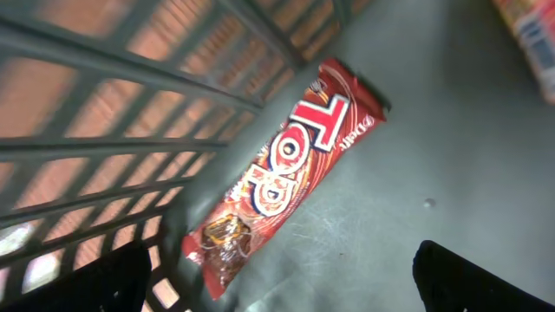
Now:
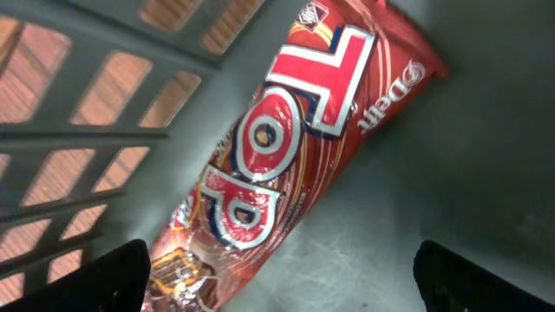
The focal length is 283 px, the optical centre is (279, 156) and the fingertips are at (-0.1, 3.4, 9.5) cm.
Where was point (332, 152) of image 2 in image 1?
[325, 160]
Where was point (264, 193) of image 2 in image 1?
[286, 181]
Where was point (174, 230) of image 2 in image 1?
[227, 203]
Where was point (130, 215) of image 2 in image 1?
[192, 195]
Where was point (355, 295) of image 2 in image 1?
[335, 248]
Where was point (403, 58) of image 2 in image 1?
[363, 113]
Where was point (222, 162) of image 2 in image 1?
[262, 162]
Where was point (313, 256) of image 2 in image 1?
[310, 223]
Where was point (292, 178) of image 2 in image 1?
[302, 173]
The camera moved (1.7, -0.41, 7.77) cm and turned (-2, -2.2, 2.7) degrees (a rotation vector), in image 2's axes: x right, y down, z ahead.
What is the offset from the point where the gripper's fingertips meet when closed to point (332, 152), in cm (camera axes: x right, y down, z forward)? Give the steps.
Match in image 1: (325, 160)
Lens distortion: small
Without the rotation = (325, 160) rotated by (2, 2.2, -2.7) degrees = (336, 148)
Disparity in x = 336 − 332 = 4 px, too small to triangulate
Estimated depth ≈ 9.4 cm
Right of the camera = (x − centre x) × depth ÷ focal length = (332 − 279) × 9.4 ÷ 283 = 1.8 cm
Down from the camera = (y − centre y) × depth ÷ focal length = (152 − 156) × 9.4 ÷ 283 = -0.1 cm
Offset = (right, down, depth) − fingertips = (1.8, -0.1, 9.4) − (-0.1, 3.4, 9.5) = (1.9, -3.5, -0.1) cm
Between the fingers? no
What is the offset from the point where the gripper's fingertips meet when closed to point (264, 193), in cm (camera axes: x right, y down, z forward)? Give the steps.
Match in image 1: (286, 181)
Lens distortion: small
Without the rotation = (286, 181) rotated by (2, 2.2, -2.7) degrees = (298, 170)
Disparity in x = 298 − 264 = 34 px
Pixels from centre = 298 − 279 = 19 px
Depth = (focal length × move right − pixels from centre × move ahead) ÷ disparity = (283 × 1.7 − 19 × 7.77) ÷ 34 = (481.1 − 147.63) ÷ 34 = 333.47 ÷ 34 = 9.8 cm
Right of the camera = (x − centre x) × depth ÷ focal length = (264 − 279) × 9.8 ÷ 283 = -0.5 cm
Down from the camera = (y − centre y) × depth ÷ focal length = (193 − 156) × 9.8 ÷ 283 = 1.3 cm
Offset = (right, down, depth) − fingertips = (-0.5, 1.3, 9.8) − (-0.1, 3.4, 9.5) = (-0.4, -2.1, 0.3) cm
Between the fingers? maybe
